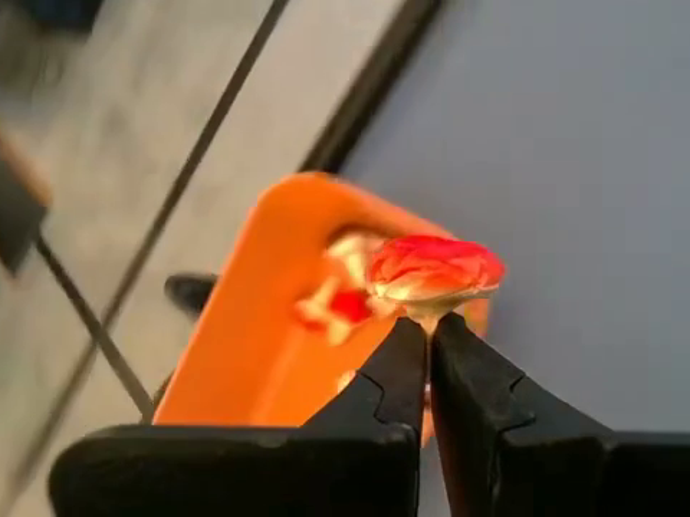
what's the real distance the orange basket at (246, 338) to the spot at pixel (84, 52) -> 2.33 meters
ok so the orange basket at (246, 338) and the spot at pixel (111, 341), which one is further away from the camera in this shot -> the spot at pixel (111, 341)
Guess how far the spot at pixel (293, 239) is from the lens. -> 0.30 meters
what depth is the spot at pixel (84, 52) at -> 2.13 meters
